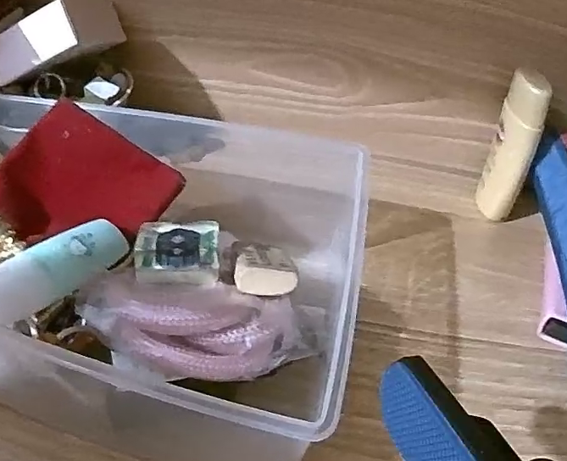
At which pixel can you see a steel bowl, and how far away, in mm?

Not in this picture

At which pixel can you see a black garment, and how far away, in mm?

Black garment not visible

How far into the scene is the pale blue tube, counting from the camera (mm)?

186 millimeters

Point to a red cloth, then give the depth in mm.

[80, 167], 228 millimeters

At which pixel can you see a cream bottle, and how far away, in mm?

[516, 146], 307 millimeters

